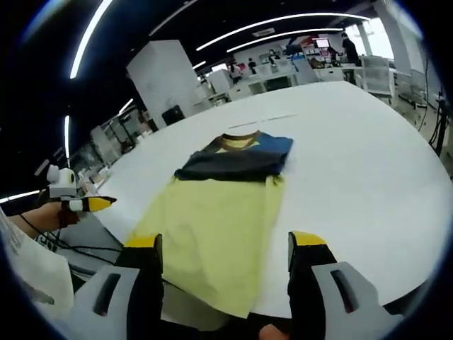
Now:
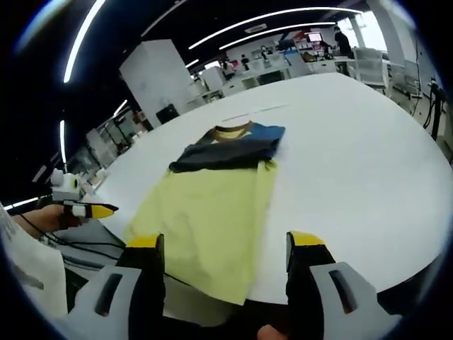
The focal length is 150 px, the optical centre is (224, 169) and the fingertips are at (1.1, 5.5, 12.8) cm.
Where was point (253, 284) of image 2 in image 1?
[257, 297]
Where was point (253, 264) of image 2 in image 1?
[258, 277]
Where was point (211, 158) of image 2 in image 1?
[218, 168]
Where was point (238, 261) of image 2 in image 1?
[244, 274]
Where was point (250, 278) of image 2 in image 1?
[255, 292]
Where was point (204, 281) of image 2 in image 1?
[209, 293]
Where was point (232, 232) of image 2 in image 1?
[238, 246]
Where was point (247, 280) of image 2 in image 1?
[251, 293]
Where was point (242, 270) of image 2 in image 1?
[247, 284]
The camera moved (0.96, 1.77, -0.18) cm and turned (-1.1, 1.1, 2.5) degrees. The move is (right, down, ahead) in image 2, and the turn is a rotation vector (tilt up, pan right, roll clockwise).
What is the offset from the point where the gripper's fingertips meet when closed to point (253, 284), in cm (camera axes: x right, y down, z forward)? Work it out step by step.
In image 1: (257, 297)
Lens distortion: too large to triangulate
Estimated depth ≈ 13.1 cm
Right of the camera ≈ 3.3 cm
Down from the camera ≈ 13.0 cm
Offset = (right, down, depth) - fingertips = (3.3, 13.0, 13.1) - (1.1, 5.5, 12.8) = (2.2, 7.5, 0.3) cm
Between the fingers? no
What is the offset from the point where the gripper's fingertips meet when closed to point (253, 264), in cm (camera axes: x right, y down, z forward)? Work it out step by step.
In image 1: (258, 277)
Lens distortion: too large to triangulate
Estimated depth ≈ 14.7 cm
Right of the camera ≈ 3.3 cm
Down from the camera ≈ 11.0 cm
Offset = (right, down, depth) - fingertips = (3.3, 11.0, 14.7) - (1.1, 5.5, 12.8) = (2.2, 5.5, 1.9) cm
Between the fingers? no
